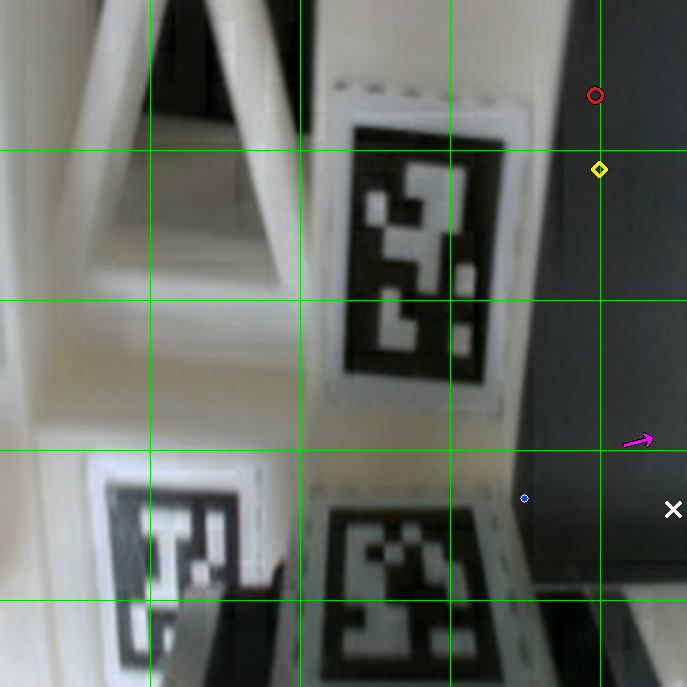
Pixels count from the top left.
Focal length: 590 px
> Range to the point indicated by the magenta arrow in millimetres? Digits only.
195
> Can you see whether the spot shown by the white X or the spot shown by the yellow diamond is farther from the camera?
spot shown by the white X
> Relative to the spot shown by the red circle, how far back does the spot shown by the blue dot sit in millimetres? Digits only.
34
